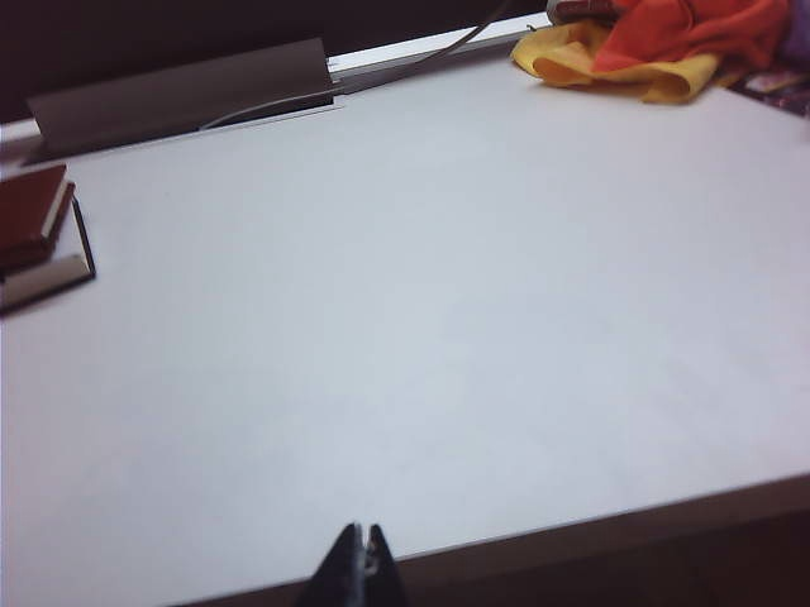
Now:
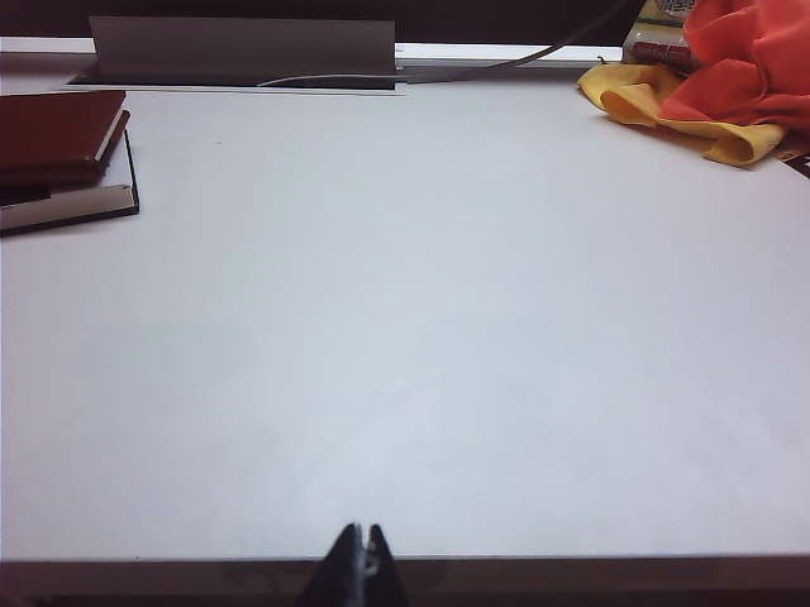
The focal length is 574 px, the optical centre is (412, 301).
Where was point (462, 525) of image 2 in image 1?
[441, 517]
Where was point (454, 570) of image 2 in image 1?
[440, 563]
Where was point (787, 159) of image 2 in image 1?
[728, 85]
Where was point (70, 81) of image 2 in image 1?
[21, 164]
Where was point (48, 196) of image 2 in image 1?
[4, 281]
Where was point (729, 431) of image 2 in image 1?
[697, 367]
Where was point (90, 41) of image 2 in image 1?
[34, 122]
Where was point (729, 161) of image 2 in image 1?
[669, 100]
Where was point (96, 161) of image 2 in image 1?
[44, 237]
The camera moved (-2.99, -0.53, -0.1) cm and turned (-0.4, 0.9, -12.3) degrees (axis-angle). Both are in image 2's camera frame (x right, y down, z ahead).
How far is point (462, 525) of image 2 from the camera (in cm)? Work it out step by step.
In image 1: (441, 517)
Lens distortion: small
Corrected for the turn = (441, 517) rotated by (0.4, -0.9, 12.3) degrees = (386, 513)
Parallax in x = 386 - 462 = -76 px
Pixels from centre = 386 - 412 = -26 px
Depth = (focal length * move right - pixels from centre * move ahead) / parallax = (574 * (-2.99) - (-26) * (-0.1)) / (-76) = (-1716.26 - 2.6) / (-76) = -1718.86 / (-76) = 22.6 cm
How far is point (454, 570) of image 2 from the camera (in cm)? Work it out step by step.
In image 1: (440, 563)
Lens distortion: small
Corrected for the turn = (440, 563) rotated by (0.4, -0.9, 12.3) degrees = (375, 557)
Parallax in x = 375 - 454 = -79 px
Pixels from centre = 375 - 412 = -37 px
Depth = (focal length * move right - pixels from centre * move ahead) / parallax = (574 * (-2.99) - (-37) * (-0.1)) / (-79) = (-1716.26 - 3.7) / (-79) = -1719.96 / (-79) = 21.8 cm
